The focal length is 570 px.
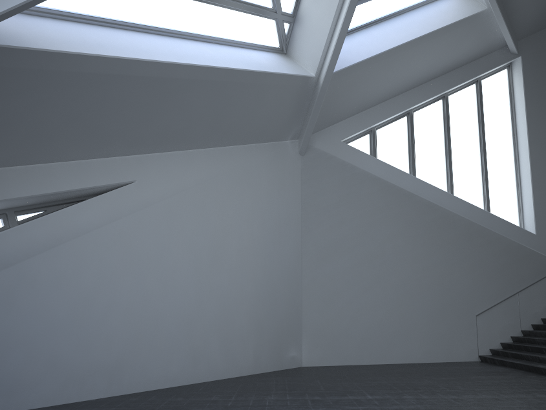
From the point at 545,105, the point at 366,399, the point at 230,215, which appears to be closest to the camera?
the point at 366,399

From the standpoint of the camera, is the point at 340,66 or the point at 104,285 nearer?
the point at 104,285

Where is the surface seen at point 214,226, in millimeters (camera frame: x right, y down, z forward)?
(-1214, 453, 12048)

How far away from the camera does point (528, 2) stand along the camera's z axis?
55.9 feet

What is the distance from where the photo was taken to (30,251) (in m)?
8.34

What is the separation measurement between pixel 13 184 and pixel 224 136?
5.04 m

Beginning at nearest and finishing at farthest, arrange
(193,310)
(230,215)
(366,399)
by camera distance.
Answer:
(366,399), (193,310), (230,215)

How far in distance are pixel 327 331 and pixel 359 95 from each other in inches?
253

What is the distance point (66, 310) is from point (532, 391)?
766 cm

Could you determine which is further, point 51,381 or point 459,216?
point 459,216

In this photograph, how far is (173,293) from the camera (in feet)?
35.3

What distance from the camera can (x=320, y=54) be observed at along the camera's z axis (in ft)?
44.2

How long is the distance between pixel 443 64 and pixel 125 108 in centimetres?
1088

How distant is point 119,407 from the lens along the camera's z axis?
8144 millimetres

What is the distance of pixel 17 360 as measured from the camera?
7987 millimetres

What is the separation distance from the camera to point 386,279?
15.6 metres

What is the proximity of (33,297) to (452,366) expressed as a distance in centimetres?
1024

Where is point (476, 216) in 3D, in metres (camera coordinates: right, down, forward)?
(6.05, 0.35, 16.80)

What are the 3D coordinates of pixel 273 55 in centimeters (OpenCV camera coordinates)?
(0, -349, 1345)

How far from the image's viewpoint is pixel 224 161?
41.5 feet

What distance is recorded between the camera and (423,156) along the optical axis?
1740 cm

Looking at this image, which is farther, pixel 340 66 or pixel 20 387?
pixel 340 66

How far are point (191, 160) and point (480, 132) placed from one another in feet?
34.4
